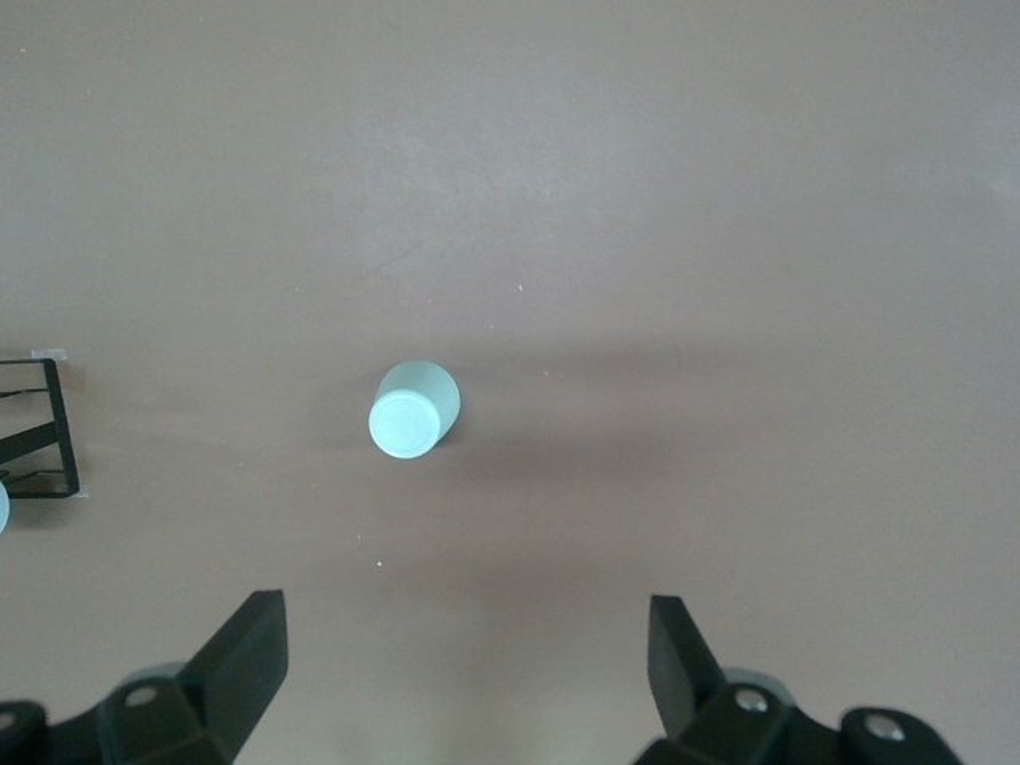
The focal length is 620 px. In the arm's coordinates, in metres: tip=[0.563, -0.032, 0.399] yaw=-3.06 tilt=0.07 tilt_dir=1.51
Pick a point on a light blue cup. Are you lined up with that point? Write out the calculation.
Light blue cup: at (416, 407)
Going straight down, the gripper lands at: (501, 370)
Gap right in the picture ≈ -0.064 m
Gap up in the picture ≈ -0.015 m
Picture right, in the arm's axes = (cos(yaw), sin(yaw)) = (cos(-3.06), sin(-3.06)) = (-0.997, -0.082)
Picture up, in the arm's axes = (-sin(yaw), cos(yaw)) = (0.082, -0.997)
Move = gap right × picture right + gap up × picture up = -0.064 × (-0.997, -0.082) + (-0.015) × (0.082, -0.997) = (0.063, 0.020) m
Goal = tip + move = (0.563, -0.032) + (0.063, 0.020) = (0.626, -0.012) m
Length of the move = √(0.063² + 0.020²) = 0.066 m
Lined up (within 0.02 m)? 0.066 ≥ 0.02, so no
